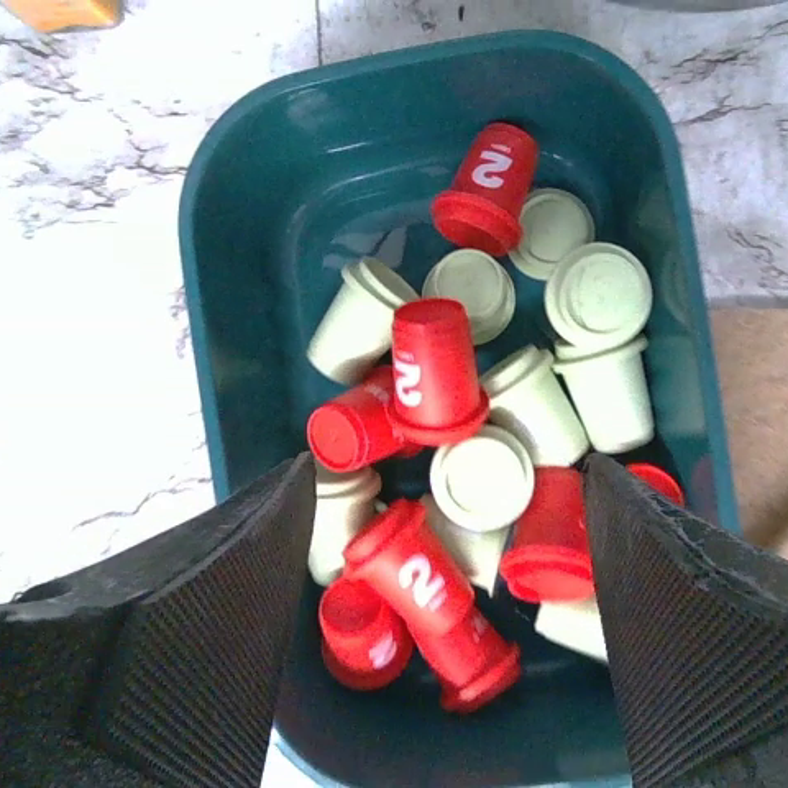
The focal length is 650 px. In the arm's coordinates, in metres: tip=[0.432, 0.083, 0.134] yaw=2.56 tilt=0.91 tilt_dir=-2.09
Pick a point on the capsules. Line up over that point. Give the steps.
Capsules: at (422, 370)
Spot straight below the gripper: (462, 456)
Error right in the picture ≈ -0.011 m
Error up in the picture ≈ 0.029 m
Picture right, in the arm's axes = (cos(yaw), sin(yaw)) = (cos(2.56), sin(2.56)) = (-0.836, 0.549)
Picture up, in the arm's axes = (-sin(yaw), cos(yaw)) = (-0.549, -0.836)
Move = error right × picture right + error up × picture up = -0.011 × (-0.836, 0.549) + 0.029 × (-0.549, -0.836) = (-0.007, -0.030) m
New position = tip + move = (0.432, 0.083) + (-0.007, -0.030) = (0.425, 0.053) m
Distance to move = √((-0.007)² + (-0.030)²) = 0.031 m
Lined up already (within 0.02 m)? 0.031 ≥ 0.02, so no
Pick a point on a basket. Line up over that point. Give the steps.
Basket: at (201, 247)
Spot straight below the gripper: (462, 456)
Error right in the picture ≈ -0.083 m
Error up in the picture ≈ 0.070 m
Picture right, in the arm's axes = (cos(yaw), sin(yaw)) = (cos(2.56), sin(2.56)) = (-0.836, 0.549)
Picture up, in the arm's axes = (-sin(yaw), cos(yaw)) = (-0.549, -0.836)
Move = error right × picture right + error up × picture up = -0.083 × (-0.836, 0.549) + 0.070 × (-0.549, -0.836) = (0.031, -0.104) m
New position = tip + move = (0.432, 0.083) + (0.031, -0.104) = (0.463, -0.021) m
Distance to move = √(0.031² + (-0.104)²) = 0.109 m
Lined up already (within 0.02 m)? 0.109 ≥ 0.02, so no
